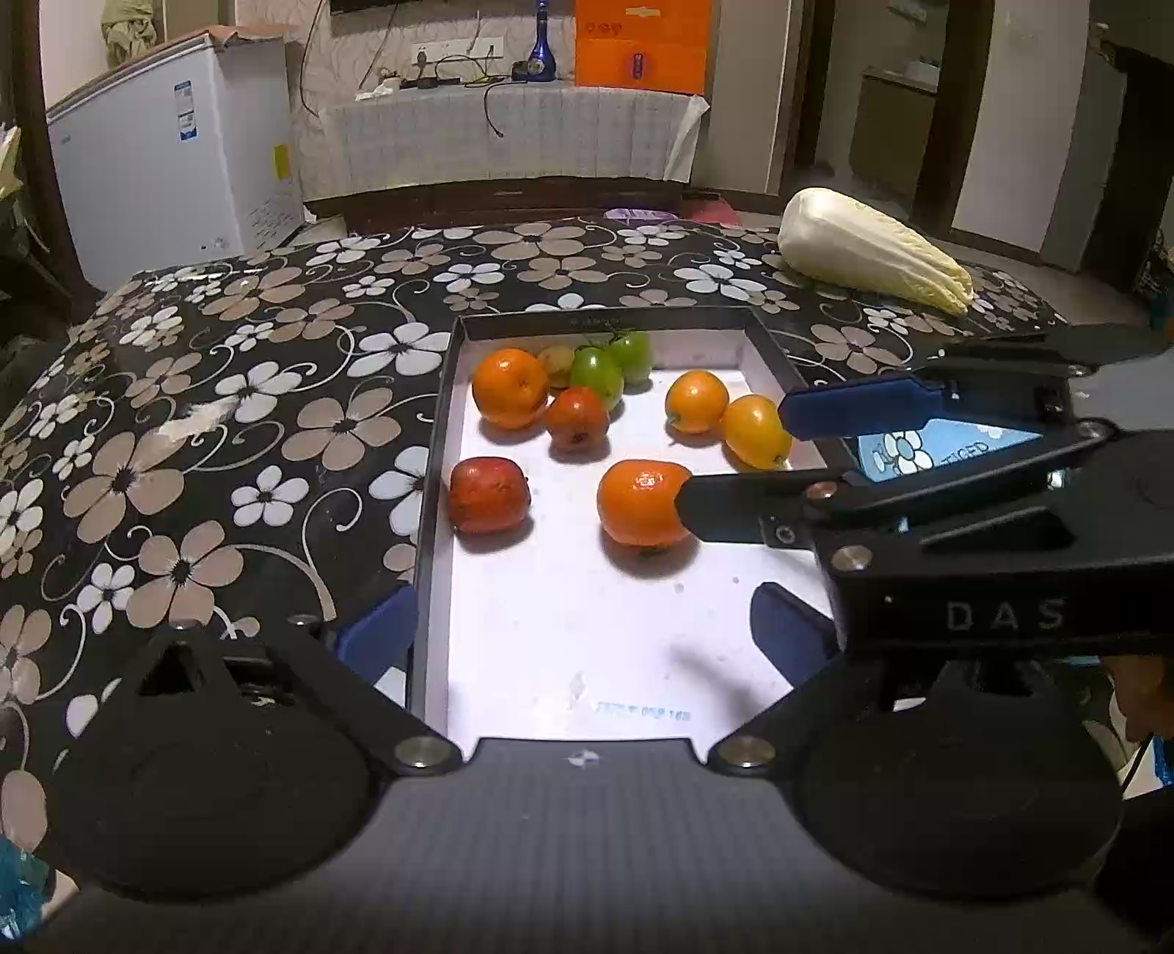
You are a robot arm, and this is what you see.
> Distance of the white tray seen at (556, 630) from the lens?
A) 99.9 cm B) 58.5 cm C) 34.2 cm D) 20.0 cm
D)
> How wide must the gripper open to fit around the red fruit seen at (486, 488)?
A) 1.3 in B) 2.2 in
A)
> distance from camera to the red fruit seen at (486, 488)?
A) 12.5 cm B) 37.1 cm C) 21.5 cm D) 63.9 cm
C)
